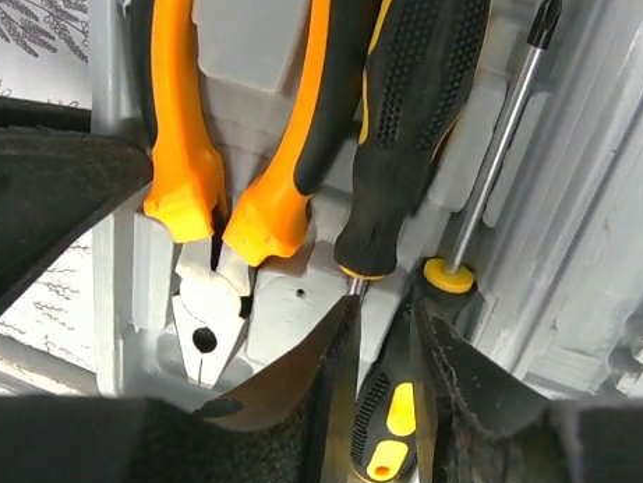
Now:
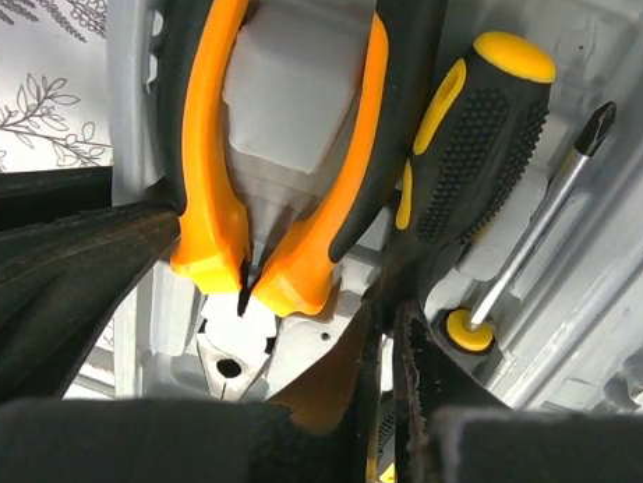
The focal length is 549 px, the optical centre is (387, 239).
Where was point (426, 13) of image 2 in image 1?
moved
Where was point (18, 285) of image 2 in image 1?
moved
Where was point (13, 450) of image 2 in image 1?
on the gripper
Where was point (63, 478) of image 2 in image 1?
on the gripper
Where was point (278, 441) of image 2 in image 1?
on the gripper
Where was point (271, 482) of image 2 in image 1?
on the gripper
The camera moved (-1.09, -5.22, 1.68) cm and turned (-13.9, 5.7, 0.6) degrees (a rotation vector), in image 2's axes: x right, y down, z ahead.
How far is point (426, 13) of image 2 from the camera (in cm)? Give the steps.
Match in image 1: it moved, so can't triangulate
Depth ≈ 9.5 cm
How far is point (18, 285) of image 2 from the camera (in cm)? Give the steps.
Match in image 1: it moved, so can't triangulate
Depth ≈ 11.2 cm
